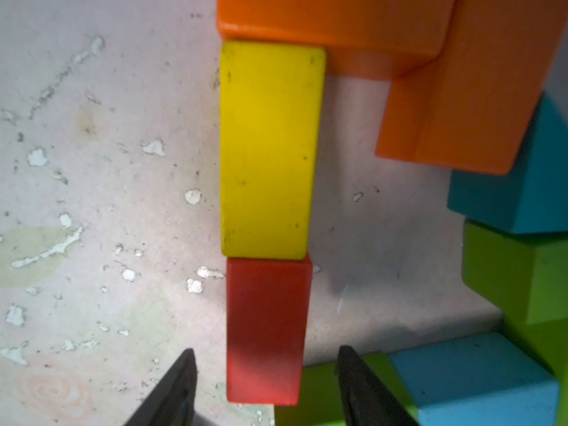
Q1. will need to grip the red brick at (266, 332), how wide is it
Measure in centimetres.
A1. 2.9cm

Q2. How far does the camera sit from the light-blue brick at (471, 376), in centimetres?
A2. 10.7cm

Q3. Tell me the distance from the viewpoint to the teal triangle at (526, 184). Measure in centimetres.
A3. 7.2cm

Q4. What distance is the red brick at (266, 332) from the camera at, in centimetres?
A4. 8.7cm

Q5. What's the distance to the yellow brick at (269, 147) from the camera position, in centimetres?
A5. 7.1cm

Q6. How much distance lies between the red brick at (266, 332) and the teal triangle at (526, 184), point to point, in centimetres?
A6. 9.3cm

